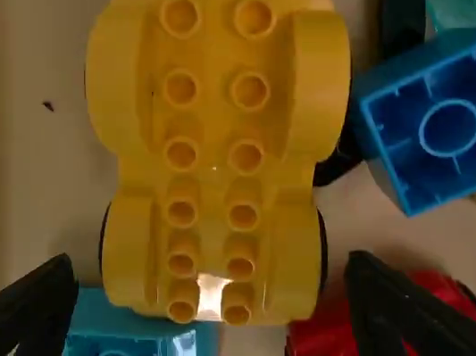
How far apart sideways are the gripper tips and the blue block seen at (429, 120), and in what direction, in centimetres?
Right: 5.3 cm.
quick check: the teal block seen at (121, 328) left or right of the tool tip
Left.
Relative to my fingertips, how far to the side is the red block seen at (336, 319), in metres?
Right: 0.041 m.
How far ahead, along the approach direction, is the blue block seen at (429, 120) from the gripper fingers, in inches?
Approx. 0.3 in.
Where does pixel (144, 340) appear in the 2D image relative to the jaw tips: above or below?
Below.
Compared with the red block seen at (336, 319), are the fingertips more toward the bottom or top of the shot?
Top.
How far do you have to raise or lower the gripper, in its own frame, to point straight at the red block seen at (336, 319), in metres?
Down: 0.028 m.
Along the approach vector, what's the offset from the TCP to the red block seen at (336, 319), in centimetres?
Approx. 0.6 cm.
